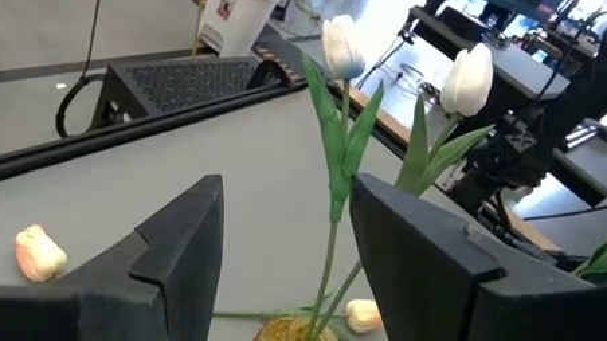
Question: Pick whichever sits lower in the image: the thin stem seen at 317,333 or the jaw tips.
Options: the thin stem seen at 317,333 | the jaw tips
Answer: the thin stem seen at 317,333

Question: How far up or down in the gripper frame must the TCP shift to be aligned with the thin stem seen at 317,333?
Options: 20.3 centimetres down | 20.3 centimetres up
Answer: 20.3 centimetres down

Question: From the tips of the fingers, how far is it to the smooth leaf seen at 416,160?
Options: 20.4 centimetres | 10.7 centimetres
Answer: 20.4 centimetres

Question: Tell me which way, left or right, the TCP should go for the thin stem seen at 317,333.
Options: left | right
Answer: right

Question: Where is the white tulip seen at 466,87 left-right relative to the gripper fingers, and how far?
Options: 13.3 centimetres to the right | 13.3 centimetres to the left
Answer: 13.3 centimetres to the right

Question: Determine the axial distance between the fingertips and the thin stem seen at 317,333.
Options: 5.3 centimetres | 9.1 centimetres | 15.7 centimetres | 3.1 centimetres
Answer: 15.7 centimetres

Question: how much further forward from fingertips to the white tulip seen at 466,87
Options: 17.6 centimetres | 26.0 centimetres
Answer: 17.6 centimetres

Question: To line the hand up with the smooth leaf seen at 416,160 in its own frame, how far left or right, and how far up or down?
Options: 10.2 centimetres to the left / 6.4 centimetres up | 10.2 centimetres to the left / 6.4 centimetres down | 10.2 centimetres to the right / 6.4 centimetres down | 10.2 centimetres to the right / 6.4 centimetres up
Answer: 10.2 centimetres to the right / 6.4 centimetres down

